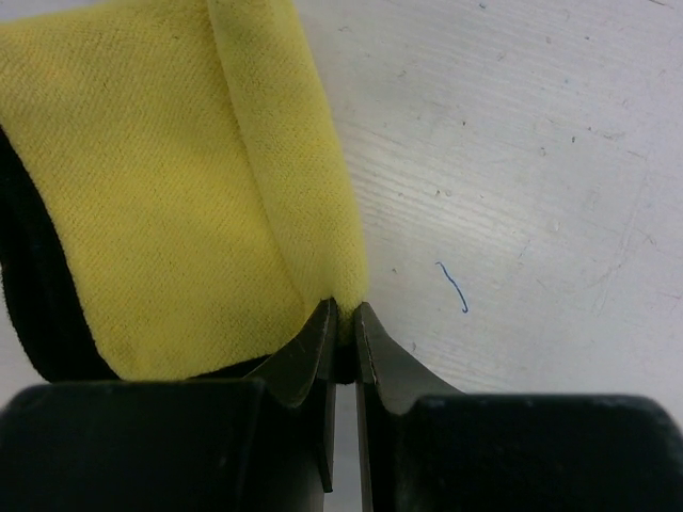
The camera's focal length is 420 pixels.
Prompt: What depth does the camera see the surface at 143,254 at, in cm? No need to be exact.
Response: 16 cm

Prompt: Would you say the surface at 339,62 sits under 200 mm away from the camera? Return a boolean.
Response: true

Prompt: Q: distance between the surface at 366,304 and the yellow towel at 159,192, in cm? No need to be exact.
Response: 9 cm

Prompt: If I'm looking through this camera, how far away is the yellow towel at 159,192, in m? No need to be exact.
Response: 0.16 m

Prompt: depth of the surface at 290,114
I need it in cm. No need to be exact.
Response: 15 cm

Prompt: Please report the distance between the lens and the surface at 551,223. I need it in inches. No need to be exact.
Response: 7 in

